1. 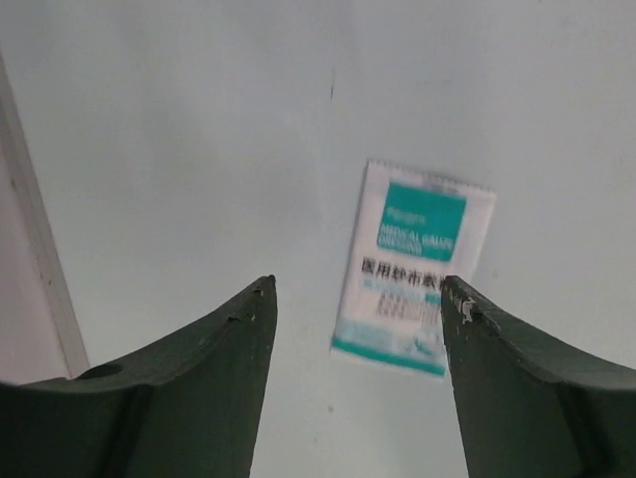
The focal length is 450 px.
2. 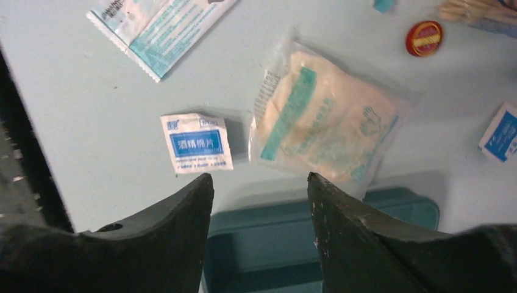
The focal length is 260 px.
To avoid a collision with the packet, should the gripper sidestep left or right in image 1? left
